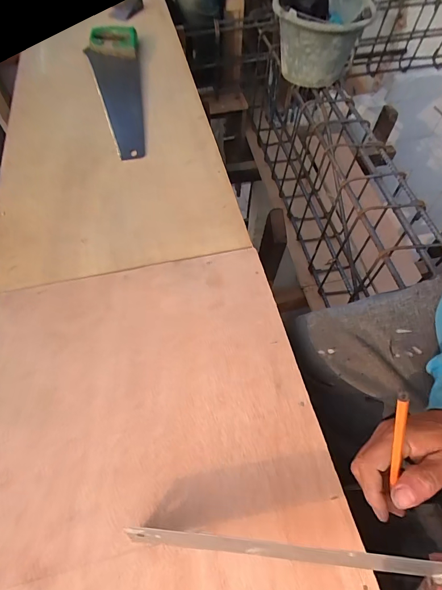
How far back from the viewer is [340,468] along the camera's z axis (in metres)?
0.57

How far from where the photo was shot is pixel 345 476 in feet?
1.84

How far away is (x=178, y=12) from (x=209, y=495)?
143.5 centimetres

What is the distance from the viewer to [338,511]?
1.132ft

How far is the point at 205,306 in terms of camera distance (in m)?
0.47

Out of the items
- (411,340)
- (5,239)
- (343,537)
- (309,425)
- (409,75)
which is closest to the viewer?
(343,537)

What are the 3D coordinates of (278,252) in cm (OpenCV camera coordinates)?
(14.0, -10.5, 83.2)

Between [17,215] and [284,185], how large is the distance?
3.065 feet

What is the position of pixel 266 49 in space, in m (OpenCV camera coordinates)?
(0.176, -0.956, 1.319)

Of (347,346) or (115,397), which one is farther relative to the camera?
(347,346)

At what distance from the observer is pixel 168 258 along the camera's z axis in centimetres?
51.9

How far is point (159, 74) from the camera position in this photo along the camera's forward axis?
839mm

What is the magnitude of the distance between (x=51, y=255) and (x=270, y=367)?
375 millimetres

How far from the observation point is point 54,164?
68.2 cm

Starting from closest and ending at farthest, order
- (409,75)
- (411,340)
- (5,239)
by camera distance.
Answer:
1. (411,340)
2. (5,239)
3. (409,75)

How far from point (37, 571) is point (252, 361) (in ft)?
0.98

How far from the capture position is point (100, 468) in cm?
37.1

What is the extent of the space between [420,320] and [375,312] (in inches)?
2.14

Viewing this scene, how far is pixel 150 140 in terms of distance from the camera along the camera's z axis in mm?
672

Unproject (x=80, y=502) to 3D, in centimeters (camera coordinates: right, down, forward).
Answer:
(-14.6, 21.5, 35.2)

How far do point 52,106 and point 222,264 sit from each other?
57.9cm

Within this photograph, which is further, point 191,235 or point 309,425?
point 191,235

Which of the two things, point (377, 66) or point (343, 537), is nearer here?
point (343, 537)
